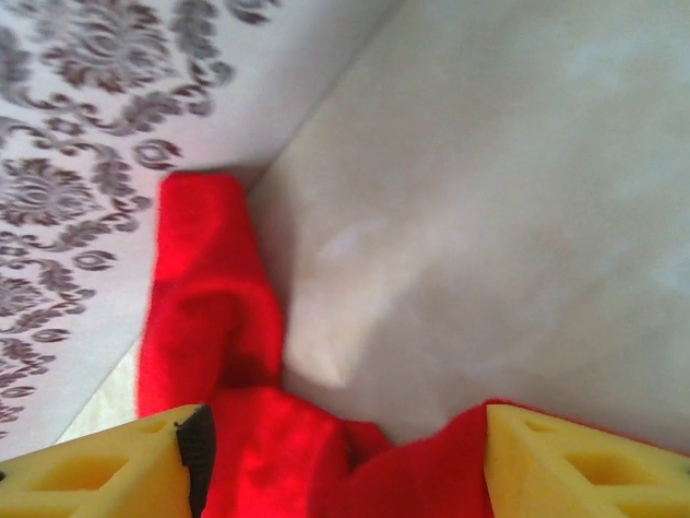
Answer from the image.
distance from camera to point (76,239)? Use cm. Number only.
16.0
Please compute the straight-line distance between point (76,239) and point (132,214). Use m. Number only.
0.023
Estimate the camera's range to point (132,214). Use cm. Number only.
16.1
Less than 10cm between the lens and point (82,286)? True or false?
false
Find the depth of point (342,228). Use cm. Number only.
14.2
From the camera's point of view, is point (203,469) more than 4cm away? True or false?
true
